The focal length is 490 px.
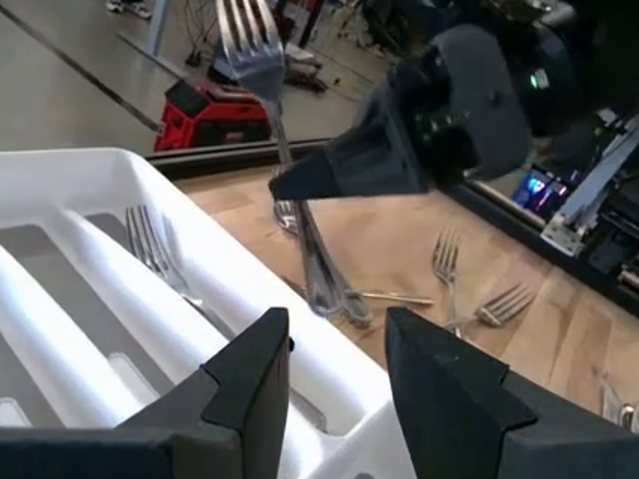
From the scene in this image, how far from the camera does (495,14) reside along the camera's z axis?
228mm

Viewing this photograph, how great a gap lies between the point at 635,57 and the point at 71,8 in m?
4.563

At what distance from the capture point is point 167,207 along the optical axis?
0.339 metres

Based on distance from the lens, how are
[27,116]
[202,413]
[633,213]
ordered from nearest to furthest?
[202,413] < [633,213] < [27,116]

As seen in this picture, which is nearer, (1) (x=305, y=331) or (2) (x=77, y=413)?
(2) (x=77, y=413)

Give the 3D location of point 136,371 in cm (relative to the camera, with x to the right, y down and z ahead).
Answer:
(-10.3, 7.4, 26.6)

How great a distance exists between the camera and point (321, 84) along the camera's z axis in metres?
4.324

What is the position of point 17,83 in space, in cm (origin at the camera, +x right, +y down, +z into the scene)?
(-156.5, -80.9, 243.0)

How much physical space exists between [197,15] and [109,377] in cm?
395.9

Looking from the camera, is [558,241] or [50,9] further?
[50,9]

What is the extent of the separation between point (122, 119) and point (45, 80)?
1.612 feet

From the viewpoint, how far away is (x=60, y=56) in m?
2.958

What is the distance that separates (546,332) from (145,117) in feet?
8.580

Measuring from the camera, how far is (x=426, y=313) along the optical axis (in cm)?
45.6

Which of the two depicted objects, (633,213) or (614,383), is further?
(633,213)

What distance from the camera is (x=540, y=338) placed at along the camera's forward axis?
0.508m

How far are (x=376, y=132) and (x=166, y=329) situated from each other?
6.41 inches

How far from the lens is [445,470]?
0.075 metres

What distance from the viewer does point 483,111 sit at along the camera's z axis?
184 mm

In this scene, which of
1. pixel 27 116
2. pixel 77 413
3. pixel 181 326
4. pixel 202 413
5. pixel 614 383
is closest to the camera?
pixel 202 413

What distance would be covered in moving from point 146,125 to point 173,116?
0.769 meters

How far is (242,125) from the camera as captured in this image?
2112mm

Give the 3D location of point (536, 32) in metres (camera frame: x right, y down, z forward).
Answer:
(0.097, -0.094, 0.225)
